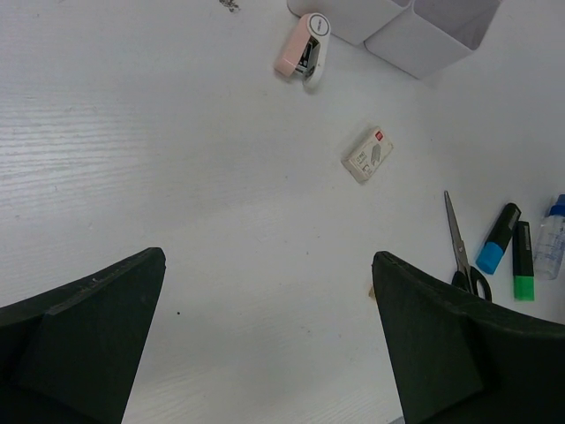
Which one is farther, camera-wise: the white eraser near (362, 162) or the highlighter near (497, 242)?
The highlighter.
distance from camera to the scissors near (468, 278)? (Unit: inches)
Looks like 16.0 in.
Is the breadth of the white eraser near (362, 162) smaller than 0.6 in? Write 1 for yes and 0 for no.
0
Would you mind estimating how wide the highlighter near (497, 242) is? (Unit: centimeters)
Close to 2.5 cm.
